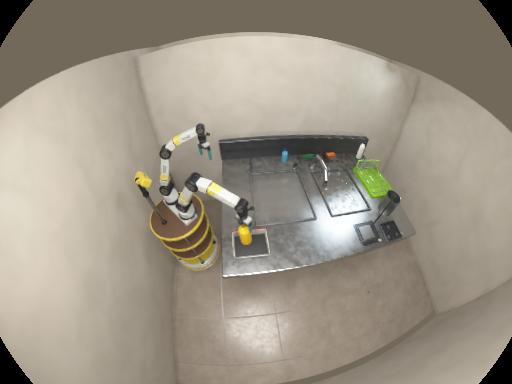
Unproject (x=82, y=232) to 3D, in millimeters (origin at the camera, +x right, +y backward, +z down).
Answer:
(-1067, -696, 249)

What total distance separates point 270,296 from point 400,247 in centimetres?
222.9

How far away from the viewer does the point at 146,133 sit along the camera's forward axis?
5.377 ft

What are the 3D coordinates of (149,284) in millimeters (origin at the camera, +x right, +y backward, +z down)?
(-1054, -1367, 915)

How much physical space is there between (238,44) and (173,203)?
168.2 cm

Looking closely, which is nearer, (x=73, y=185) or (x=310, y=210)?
(x=73, y=185)

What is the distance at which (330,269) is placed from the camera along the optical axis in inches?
80.14

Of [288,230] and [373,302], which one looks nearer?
[288,230]

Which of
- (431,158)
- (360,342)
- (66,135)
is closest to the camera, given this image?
(66,135)

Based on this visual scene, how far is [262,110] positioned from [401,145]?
7.904 ft

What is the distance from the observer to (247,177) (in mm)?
1983

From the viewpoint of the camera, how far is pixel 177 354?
4.197 ft

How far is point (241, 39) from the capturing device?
4.111 feet

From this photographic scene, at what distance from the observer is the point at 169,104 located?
1.641 m

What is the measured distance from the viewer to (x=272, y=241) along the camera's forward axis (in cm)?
144.6

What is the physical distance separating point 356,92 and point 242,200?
196.9cm

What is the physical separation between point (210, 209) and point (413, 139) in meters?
3.477

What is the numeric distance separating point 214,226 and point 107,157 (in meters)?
1.787

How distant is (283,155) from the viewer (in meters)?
2.074

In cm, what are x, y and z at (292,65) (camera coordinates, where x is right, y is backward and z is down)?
(38.0, -149.6, -131.9)

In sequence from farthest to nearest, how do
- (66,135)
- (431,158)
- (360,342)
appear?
(431,158) > (360,342) > (66,135)

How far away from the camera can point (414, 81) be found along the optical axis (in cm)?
149.2

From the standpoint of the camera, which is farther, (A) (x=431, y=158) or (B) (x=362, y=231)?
(A) (x=431, y=158)
